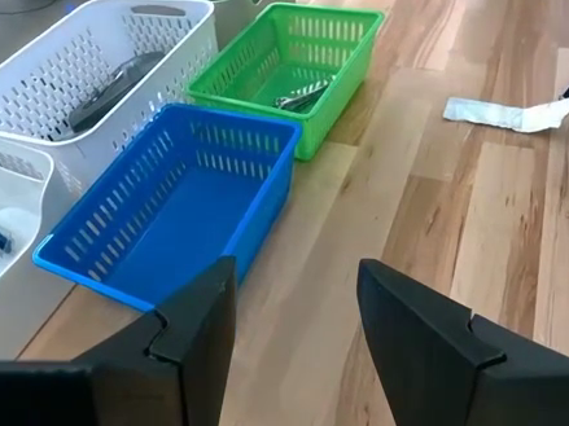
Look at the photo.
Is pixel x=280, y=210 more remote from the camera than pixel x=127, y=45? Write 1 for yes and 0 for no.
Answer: 0
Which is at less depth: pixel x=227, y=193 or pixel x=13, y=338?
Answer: Of pixel x=227, y=193 and pixel x=13, y=338, the one in front from the camera's view is pixel x=13, y=338.
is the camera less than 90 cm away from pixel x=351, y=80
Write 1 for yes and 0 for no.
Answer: 1
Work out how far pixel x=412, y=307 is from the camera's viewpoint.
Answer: The distance from the camera to pixel x=412, y=307 is 7.8 cm.
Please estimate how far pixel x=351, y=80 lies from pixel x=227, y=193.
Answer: As the crow flies, pixel x=351, y=80 to pixel x=227, y=193 is 14.1 cm.
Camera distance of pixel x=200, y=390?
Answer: The z-distance from the camera to pixel x=200, y=390 is 6.9 cm.
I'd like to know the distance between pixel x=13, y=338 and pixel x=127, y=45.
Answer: The direct distance between pixel x=13, y=338 and pixel x=127, y=45 works out to 30.2 cm.
